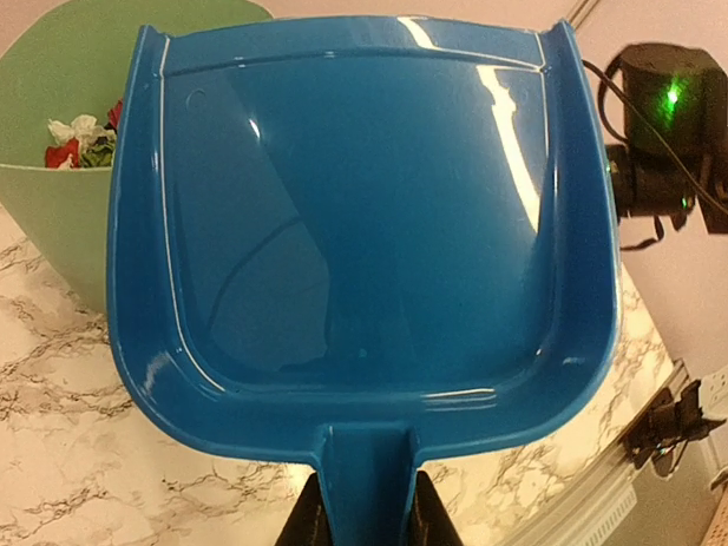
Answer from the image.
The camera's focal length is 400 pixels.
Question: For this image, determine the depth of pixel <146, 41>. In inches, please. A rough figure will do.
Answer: 3 in

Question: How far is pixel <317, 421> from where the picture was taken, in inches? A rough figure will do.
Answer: 3 in

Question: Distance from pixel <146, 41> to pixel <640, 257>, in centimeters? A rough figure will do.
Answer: 87 cm

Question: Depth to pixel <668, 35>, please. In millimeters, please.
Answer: 517 mm

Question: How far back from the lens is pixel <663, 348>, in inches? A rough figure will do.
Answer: 25 in

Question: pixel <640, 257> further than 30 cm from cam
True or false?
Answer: true

